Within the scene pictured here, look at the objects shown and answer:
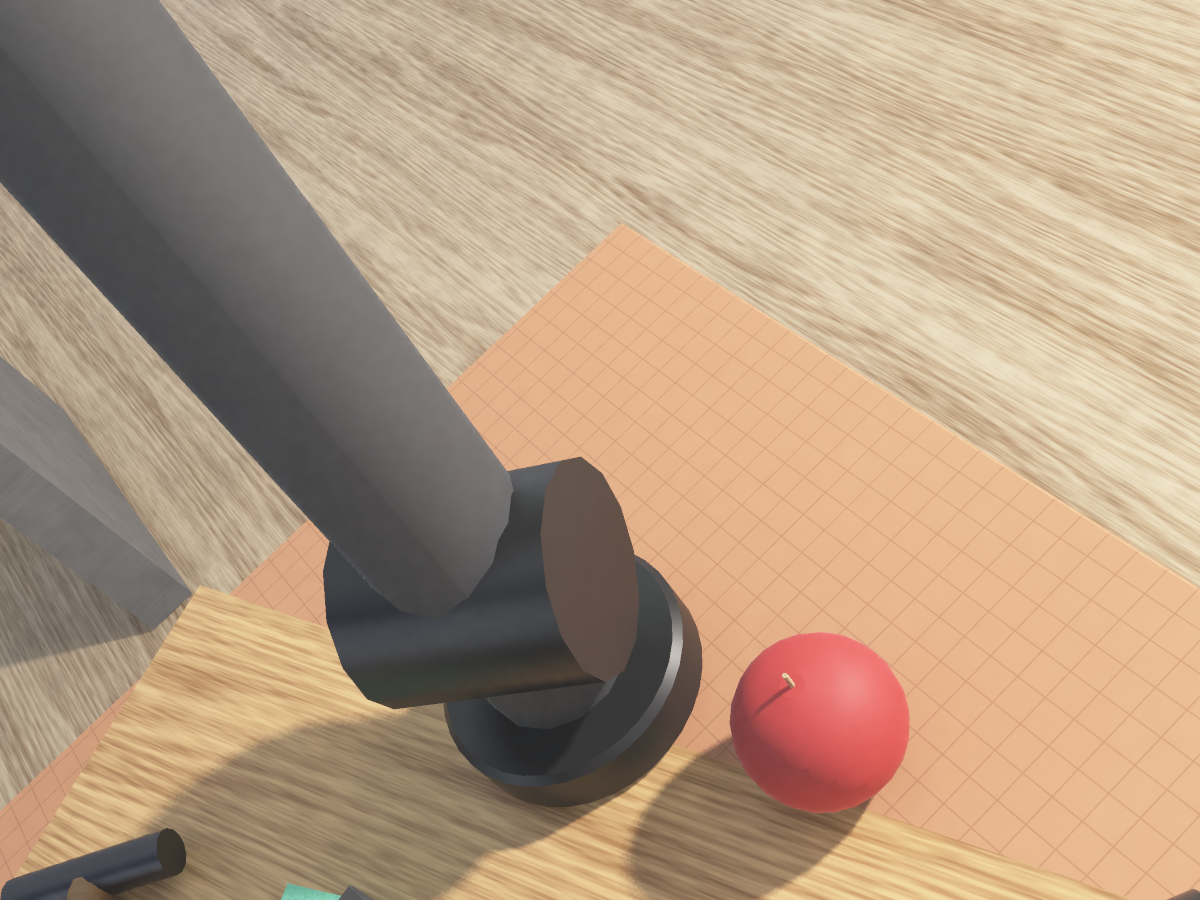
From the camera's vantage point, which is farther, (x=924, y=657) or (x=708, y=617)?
(x=708, y=617)

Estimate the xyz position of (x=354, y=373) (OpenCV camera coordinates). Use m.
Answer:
(-0.096, -0.030, 0.577)

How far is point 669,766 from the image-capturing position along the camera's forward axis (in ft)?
2.450

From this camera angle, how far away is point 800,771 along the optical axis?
2.123ft

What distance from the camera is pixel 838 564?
77.2 centimetres

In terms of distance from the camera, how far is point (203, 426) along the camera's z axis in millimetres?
2084

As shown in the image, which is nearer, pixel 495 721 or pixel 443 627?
pixel 443 627

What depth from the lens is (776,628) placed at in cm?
76.6

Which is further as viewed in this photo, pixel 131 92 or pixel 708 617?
pixel 708 617

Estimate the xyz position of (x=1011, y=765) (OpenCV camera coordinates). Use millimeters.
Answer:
(187, 143, 671)

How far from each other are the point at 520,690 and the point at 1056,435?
0.933 meters

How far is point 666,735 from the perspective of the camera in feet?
2.433

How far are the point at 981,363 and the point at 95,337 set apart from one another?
1.427 metres

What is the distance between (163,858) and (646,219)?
4.124ft

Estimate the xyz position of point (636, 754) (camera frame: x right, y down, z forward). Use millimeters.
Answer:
(18, 151, 733)

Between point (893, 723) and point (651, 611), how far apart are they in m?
0.154

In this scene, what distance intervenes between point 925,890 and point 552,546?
0.738ft

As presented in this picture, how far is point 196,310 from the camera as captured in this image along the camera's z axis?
0.534 meters

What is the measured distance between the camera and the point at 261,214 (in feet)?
1.743

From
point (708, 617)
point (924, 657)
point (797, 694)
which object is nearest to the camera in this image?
point (797, 694)

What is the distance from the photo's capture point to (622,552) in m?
0.729

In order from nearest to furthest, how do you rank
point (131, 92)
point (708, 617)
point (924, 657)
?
point (131, 92), point (924, 657), point (708, 617)

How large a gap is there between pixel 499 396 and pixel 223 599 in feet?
0.729
